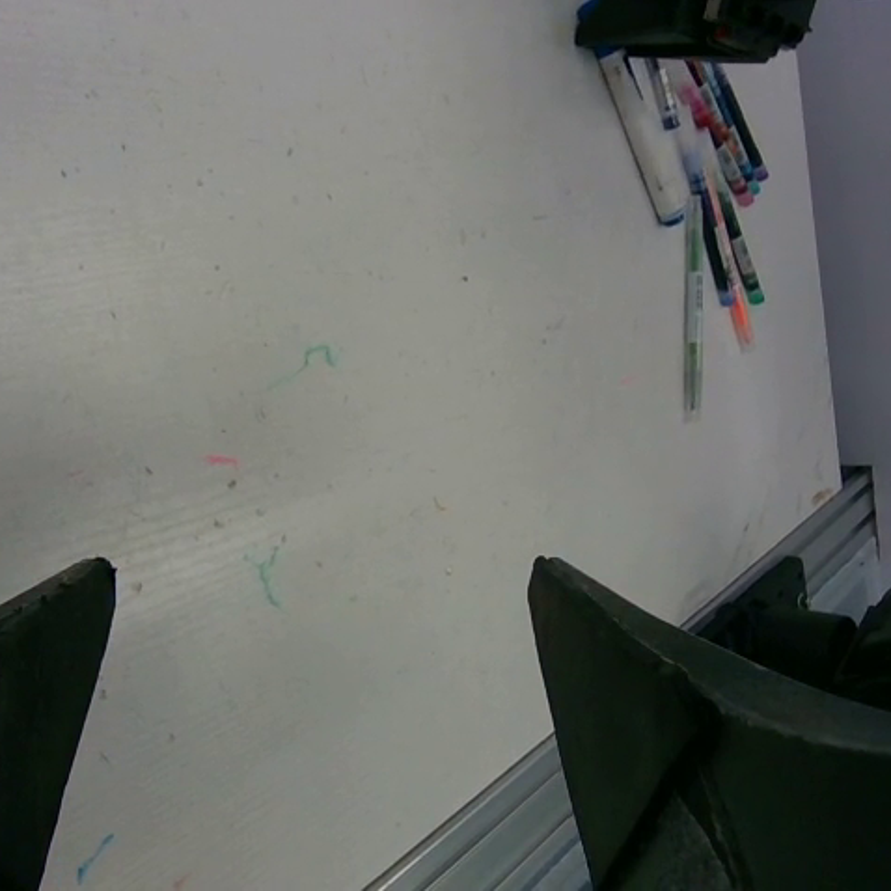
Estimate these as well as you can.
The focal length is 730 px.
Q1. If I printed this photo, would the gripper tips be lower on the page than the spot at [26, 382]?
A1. yes

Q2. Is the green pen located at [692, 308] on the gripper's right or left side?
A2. right

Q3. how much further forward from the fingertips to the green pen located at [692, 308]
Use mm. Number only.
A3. 317

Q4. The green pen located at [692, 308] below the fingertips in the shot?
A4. no

